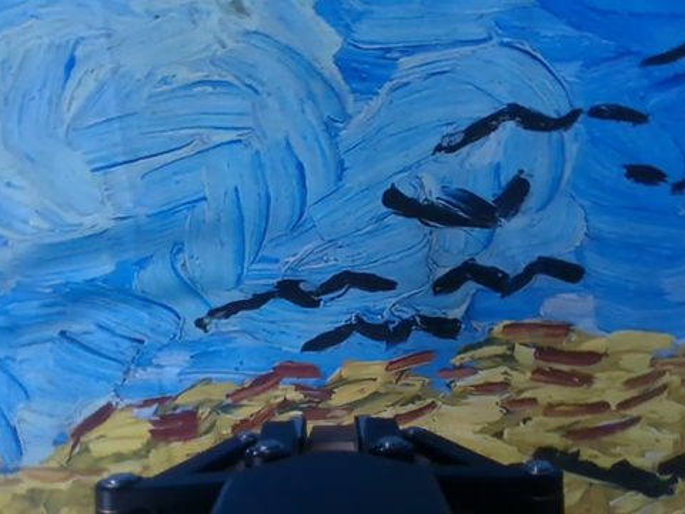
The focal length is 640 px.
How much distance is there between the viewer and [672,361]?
1.060 ft

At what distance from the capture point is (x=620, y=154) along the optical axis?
31.2 centimetres

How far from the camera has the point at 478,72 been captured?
0.307m

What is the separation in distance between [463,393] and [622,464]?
9.0cm

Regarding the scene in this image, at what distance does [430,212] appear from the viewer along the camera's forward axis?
0.315 meters

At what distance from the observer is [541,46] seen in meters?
0.306

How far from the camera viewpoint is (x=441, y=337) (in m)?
0.321

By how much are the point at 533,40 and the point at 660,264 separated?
0.125m

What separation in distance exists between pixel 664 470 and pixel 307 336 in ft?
0.635

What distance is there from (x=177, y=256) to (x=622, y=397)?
231 mm

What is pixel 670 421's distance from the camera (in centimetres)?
32.7

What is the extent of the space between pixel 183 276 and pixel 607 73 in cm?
22.6

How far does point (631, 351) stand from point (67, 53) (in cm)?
30.8

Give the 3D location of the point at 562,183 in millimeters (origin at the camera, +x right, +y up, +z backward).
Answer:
(107, 36, -313)

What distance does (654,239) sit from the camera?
31.7 cm

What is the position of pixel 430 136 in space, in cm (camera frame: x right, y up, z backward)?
(4.2, 5.8, -31.1)

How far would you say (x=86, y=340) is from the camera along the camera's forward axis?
0.318m

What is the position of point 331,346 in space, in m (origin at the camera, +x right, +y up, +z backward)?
(-0.005, -0.044, -0.320)
